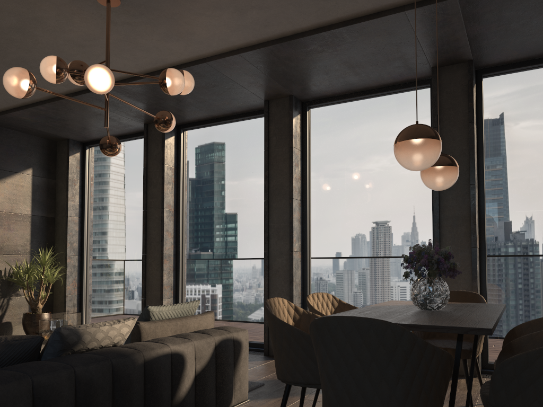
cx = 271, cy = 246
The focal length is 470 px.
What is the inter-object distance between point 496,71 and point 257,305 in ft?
12.0

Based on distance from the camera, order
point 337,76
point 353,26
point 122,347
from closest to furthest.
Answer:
point 122,347, point 353,26, point 337,76

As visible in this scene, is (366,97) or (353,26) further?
(366,97)

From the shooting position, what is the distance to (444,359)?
1739 millimetres

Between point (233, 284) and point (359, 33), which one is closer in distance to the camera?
point (359, 33)

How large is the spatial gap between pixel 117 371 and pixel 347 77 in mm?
3875

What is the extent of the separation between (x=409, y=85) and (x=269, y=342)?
10.6 feet

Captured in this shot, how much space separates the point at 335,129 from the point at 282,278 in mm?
1833

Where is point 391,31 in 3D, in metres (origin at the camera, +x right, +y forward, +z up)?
(1.01, 3.94, 1.81)

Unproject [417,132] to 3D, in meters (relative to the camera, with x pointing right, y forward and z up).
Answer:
(0.72, 2.32, 0.57)

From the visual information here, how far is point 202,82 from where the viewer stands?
5.05m

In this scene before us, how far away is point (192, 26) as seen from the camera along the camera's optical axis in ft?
13.0

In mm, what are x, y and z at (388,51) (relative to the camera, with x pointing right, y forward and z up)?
(1078, 4319, 1797)

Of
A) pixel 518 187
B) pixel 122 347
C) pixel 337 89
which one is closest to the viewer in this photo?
pixel 122 347

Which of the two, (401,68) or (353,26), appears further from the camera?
(401,68)

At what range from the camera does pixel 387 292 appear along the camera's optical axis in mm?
5077

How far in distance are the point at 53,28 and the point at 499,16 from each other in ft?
12.1

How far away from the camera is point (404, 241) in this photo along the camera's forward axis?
5013 millimetres

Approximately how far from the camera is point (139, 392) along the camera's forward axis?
7.76ft

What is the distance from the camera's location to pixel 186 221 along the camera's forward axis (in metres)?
6.43

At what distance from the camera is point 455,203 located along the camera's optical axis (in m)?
4.53

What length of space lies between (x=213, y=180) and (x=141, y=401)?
13.8 ft

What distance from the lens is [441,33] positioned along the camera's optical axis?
157 inches
